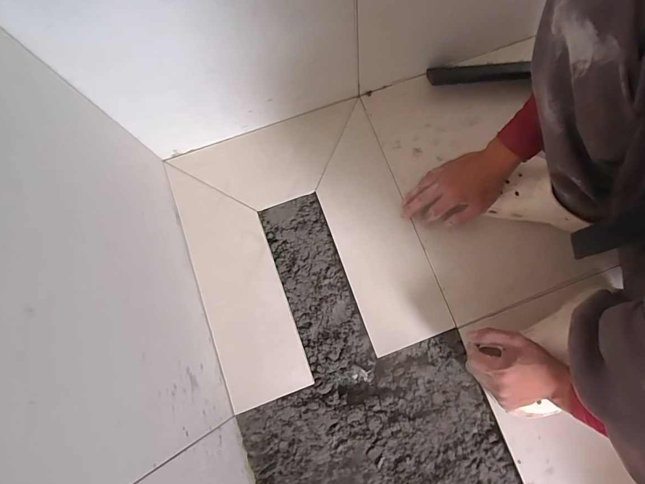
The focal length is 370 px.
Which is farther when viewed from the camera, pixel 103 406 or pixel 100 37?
pixel 103 406

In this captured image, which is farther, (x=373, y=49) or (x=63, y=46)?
(x=373, y=49)

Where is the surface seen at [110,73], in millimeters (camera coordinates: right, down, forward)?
(-246, -198, 470)

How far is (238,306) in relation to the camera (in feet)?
1.955

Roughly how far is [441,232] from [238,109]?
37.2 centimetres

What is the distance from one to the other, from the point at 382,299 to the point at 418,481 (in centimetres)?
26.2

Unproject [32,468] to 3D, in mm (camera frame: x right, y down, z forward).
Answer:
(-313, 248, 446)

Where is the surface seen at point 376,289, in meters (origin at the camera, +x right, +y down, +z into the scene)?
(0.084, 0.073, 0.572)

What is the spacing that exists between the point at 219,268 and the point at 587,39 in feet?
1.772

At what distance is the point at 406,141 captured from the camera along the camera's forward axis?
628 millimetres

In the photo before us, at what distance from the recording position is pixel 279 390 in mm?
554

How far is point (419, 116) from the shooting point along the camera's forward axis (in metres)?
0.635

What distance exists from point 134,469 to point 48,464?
8.7 centimetres

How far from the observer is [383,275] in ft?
1.888

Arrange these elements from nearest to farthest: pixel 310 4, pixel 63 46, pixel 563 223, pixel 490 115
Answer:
1. pixel 63 46
2. pixel 310 4
3. pixel 563 223
4. pixel 490 115

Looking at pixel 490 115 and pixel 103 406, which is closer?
pixel 103 406

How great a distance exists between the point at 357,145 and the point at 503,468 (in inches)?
21.40

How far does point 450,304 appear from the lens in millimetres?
563

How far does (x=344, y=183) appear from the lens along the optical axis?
61.7 centimetres

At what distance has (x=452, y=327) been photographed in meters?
0.553

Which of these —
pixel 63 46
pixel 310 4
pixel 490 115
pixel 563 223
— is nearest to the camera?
pixel 63 46

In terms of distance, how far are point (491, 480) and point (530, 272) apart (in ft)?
1.014

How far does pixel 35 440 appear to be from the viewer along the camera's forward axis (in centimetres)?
45.8
